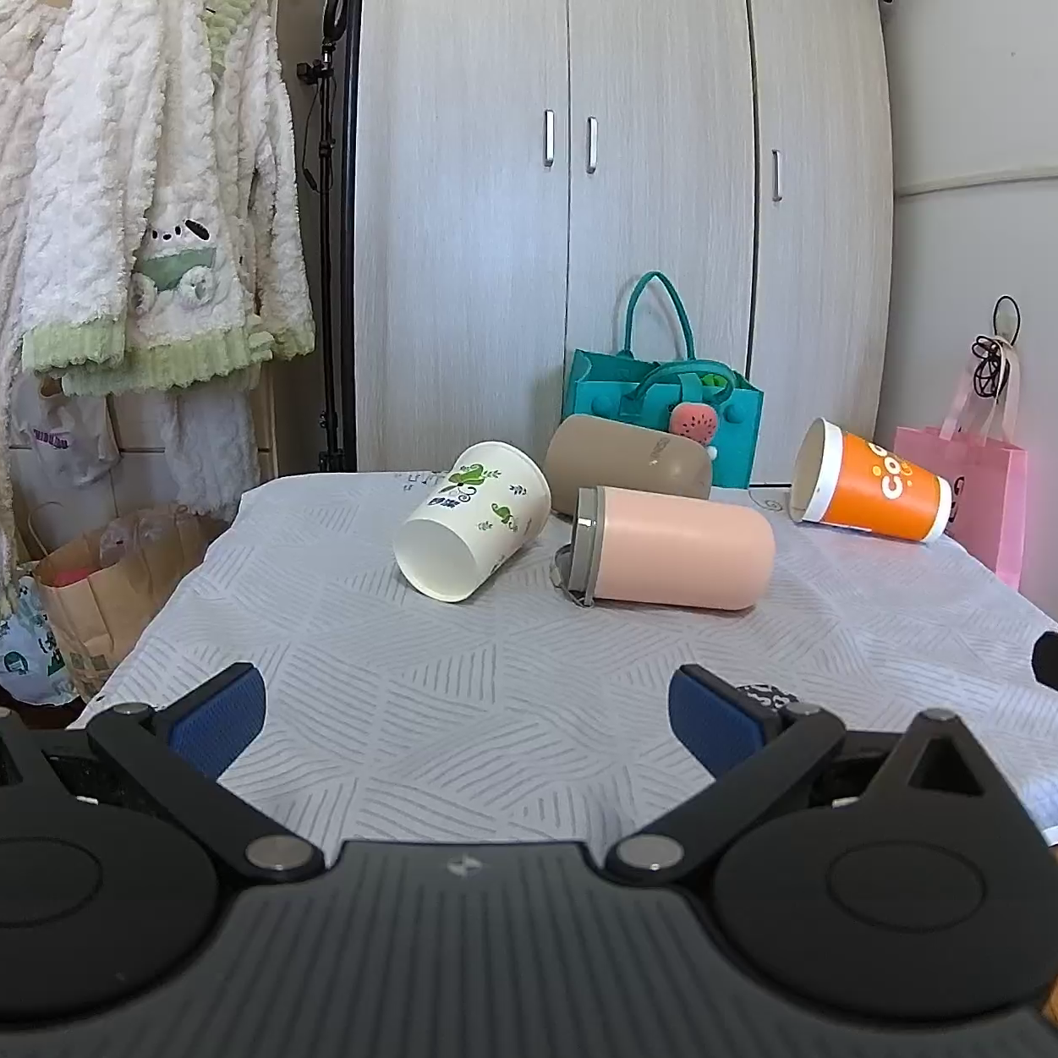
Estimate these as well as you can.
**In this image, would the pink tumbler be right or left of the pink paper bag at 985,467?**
left

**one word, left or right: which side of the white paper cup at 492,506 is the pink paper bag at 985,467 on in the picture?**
right

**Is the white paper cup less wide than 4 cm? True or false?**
false

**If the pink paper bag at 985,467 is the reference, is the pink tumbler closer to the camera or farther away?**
closer

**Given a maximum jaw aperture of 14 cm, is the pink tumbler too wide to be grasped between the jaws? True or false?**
false

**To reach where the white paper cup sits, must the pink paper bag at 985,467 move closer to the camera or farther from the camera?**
closer

